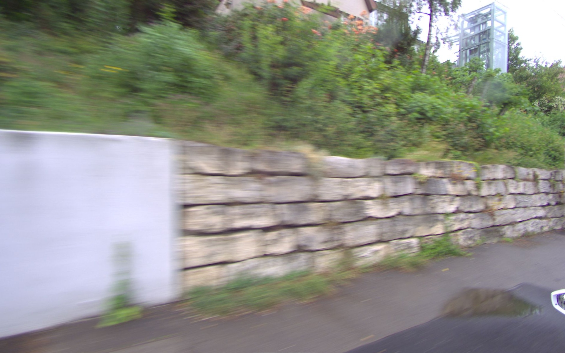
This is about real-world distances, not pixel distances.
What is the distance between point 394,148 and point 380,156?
1.90 ft

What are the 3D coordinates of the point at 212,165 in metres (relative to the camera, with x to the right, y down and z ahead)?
(-0.83, -0.15, 3.31)

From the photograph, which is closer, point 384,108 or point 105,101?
point 105,101

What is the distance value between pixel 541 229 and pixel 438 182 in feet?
13.8

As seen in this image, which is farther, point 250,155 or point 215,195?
point 250,155

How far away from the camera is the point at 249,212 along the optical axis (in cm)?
351

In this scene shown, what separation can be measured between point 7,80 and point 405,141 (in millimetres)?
6884

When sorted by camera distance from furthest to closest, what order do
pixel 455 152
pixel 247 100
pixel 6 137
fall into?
pixel 455 152 → pixel 247 100 → pixel 6 137

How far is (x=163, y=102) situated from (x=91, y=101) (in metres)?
0.89

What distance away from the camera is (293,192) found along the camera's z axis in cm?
392

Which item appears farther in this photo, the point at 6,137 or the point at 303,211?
the point at 303,211

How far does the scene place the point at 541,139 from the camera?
9.96 metres

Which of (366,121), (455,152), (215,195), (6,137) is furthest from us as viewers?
(455,152)

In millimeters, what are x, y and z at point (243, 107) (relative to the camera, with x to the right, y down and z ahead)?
(-683, -1134, 4810)

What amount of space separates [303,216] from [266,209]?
1.86ft

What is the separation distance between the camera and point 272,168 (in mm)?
3876

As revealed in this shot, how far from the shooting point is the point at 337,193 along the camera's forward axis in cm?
440

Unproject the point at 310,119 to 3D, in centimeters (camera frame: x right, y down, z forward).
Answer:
(46, -102, 519)

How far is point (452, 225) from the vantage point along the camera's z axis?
556cm

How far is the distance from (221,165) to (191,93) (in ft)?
5.72

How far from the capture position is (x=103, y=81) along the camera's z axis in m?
4.01

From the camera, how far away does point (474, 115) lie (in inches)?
314

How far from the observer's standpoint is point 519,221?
7124mm
